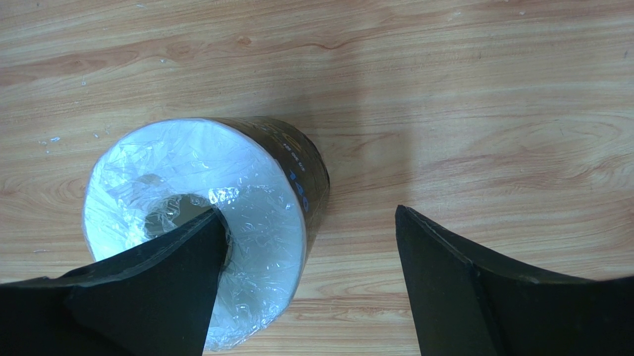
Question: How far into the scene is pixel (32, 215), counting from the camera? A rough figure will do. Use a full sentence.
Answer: In camera coordinates, pixel (32, 215) has a depth of 0.27 m.

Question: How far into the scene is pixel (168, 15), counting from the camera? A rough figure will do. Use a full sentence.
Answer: In camera coordinates, pixel (168, 15) has a depth of 0.22 m.

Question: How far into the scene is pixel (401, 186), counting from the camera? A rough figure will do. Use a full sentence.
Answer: In camera coordinates, pixel (401, 186) has a depth of 0.22 m.

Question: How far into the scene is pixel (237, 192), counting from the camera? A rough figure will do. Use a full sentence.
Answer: In camera coordinates, pixel (237, 192) has a depth of 0.12 m.

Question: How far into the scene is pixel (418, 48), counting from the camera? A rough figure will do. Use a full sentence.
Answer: In camera coordinates, pixel (418, 48) has a depth of 0.20 m.

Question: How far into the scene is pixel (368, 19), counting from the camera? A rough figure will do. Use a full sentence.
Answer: In camera coordinates, pixel (368, 19) has a depth of 0.20 m.

